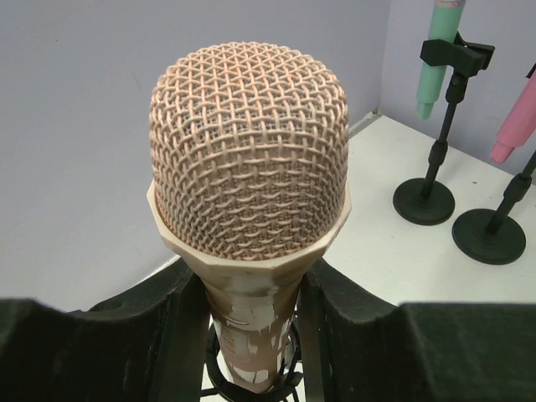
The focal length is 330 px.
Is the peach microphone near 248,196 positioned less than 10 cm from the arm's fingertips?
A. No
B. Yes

B

